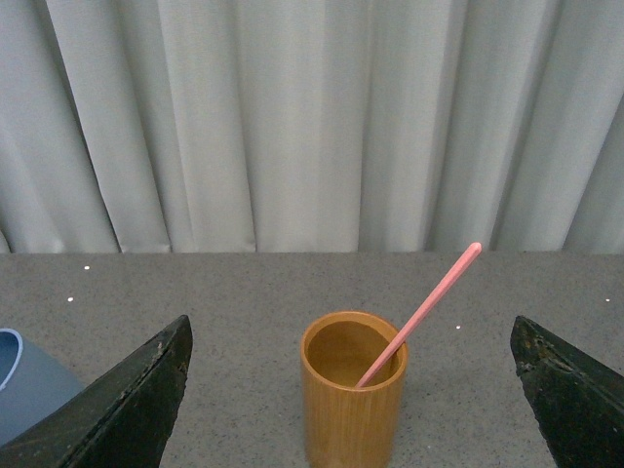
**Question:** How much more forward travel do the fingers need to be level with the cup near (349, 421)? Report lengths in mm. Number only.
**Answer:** 103

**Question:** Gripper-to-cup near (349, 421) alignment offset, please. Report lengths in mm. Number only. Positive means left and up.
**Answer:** (-19, -189)

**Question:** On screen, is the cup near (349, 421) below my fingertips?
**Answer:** yes

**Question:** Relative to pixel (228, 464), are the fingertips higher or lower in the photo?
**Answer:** higher

